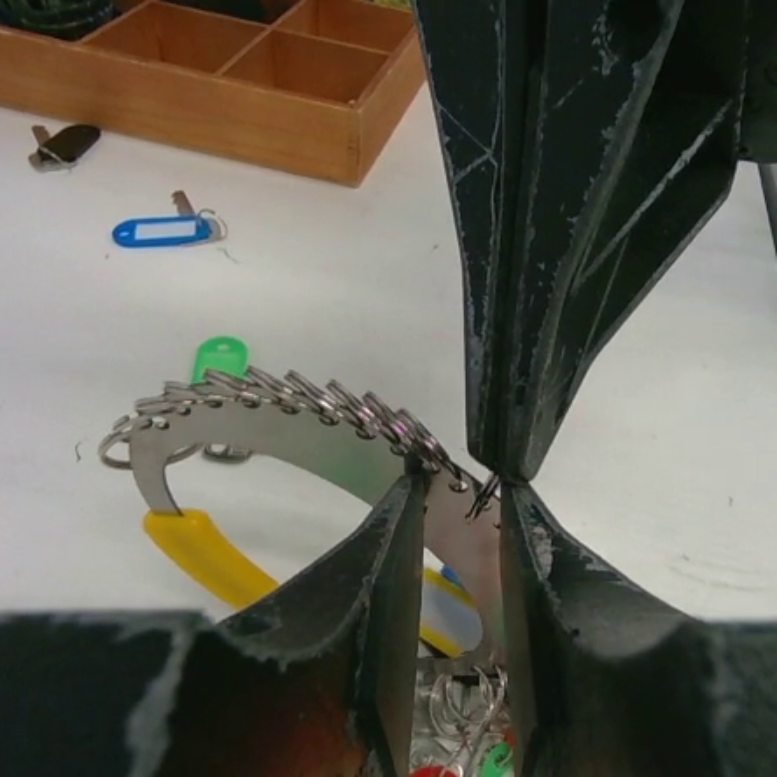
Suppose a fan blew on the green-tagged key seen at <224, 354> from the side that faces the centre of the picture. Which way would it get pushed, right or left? left
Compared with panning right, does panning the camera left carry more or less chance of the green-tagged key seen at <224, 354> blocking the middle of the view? more
